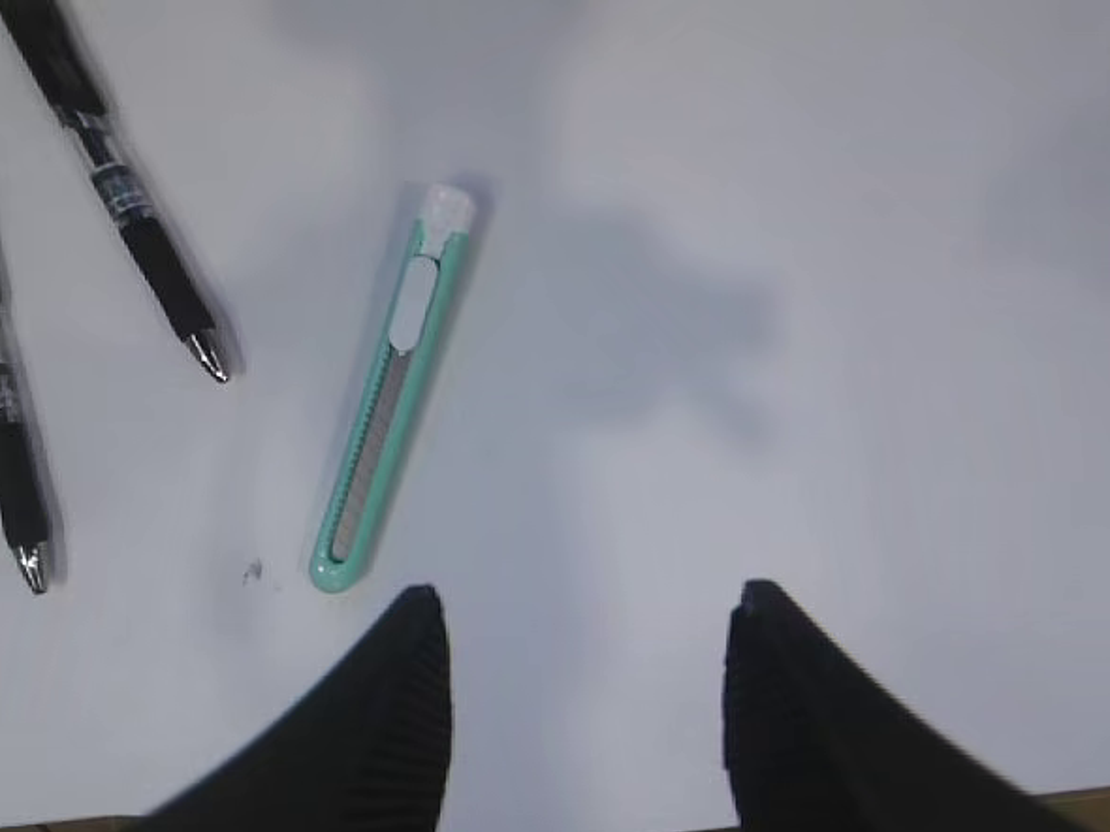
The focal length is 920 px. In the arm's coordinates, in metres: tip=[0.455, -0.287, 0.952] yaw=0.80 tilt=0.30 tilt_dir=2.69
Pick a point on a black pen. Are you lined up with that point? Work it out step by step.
Black pen: pixel (119, 196)
Going straight down, the gripper lands at: (625, 424)
Offset right in the picture ≈ -0.152 m
Offset up in the picture ≈ 0.069 m
Picture right, in the arm's axes = (cos(yaw), sin(yaw)) = (cos(0.80), sin(0.80)) = (0.697, 0.717)
Picture up, in the arm's axes = (-sin(yaw), cos(yaw)) = (-0.717, 0.697)
Move = offset right × picture right + offset up × picture up = -0.152 × (0.697, 0.717) + 0.069 × (-0.717, 0.697) = (-0.155, -0.061) m
Target = tip + move = (0.455, -0.287) + (-0.155, -0.061) = (0.300, -0.348) m
Length of the move = √((-0.155)² + (-0.061)²) = 0.167 m
Lined up (within 0.02 m)? 0.167 ≥ 0.02, so no
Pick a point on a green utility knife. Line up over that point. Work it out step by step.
Green utility knife: pixel (377, 443)
Going straight down, the gripper lands at: (625, 424)
Offset right in the picture ≈ -0.074 m
Offset up in the picture ≈ -0.005 m
Picture right, in the arm's axes = (cos(yaw), sin(yaw)) = (cos(0.80), sin(0.80)) = (0.697, 0.717)
Picture up, in the arm's axes = (-sin(yaw), cos(yaw)) = (-0.717, 0.697)
Move = offset right × picture right + offset up × picture up = -0.074 × (0.697, 0.717) + (-0.005) × (-0.717, 0.697) = (-0.048, -0.057) m
Target = tip + move = (0.455, -0.287) + (-0.048, -0.057) = (0.407, -0.344) m
Length of the move = √((-0.048)² + (-0.057)²) = 0.075 m
Lined up already (within 0.02 m)? 0.075 ≥ 0.02, so no
